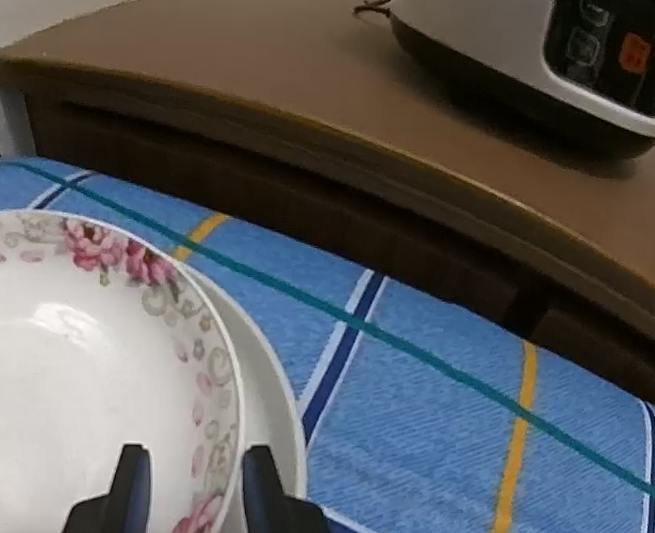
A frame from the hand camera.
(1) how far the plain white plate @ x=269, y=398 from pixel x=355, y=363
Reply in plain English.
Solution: Looks like 4.0cm.
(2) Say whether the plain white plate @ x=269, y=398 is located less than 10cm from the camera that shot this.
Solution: No.
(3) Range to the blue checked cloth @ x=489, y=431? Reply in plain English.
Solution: 17.6cm or so.
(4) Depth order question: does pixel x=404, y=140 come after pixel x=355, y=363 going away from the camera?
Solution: Yes.
